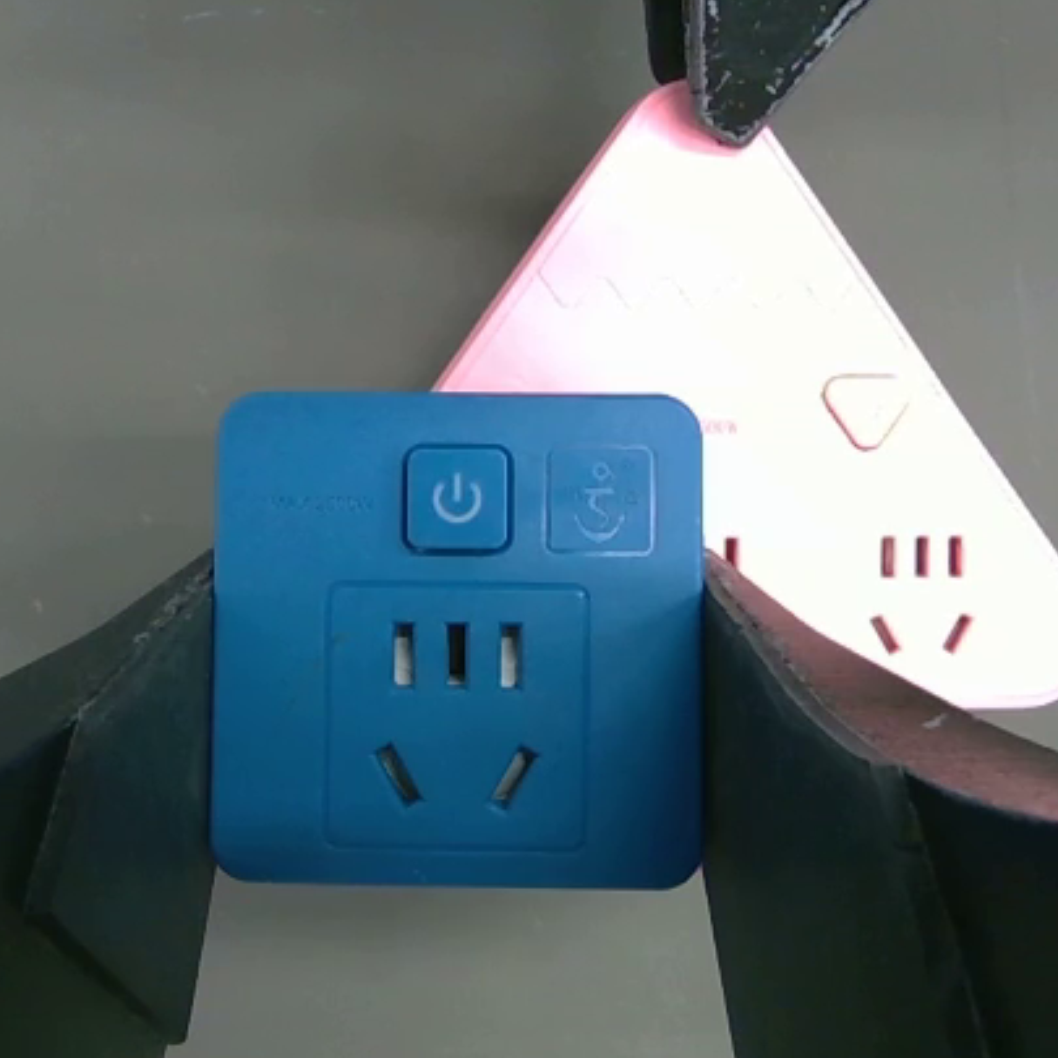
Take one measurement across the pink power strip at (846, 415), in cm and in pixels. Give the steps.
Real size: about 10.5 cm
Opposite edges: (548, 225), (1054, 549)
Size in the image = sqrt((1054 - 548)^2 + (549 - 225)^2) = 601 px
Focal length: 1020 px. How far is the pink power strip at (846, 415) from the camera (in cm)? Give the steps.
Depth = focal length * real size / size in the image = 1020 * 10.5 / 601 = 17.8 cm
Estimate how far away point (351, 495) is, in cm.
12.4
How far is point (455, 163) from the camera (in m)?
0.216
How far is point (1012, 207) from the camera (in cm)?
22.2
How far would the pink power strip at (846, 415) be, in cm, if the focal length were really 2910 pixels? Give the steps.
Depth = focal length * real size / size in the image = 2910 * 10.5 / 601 = 50.8 cm
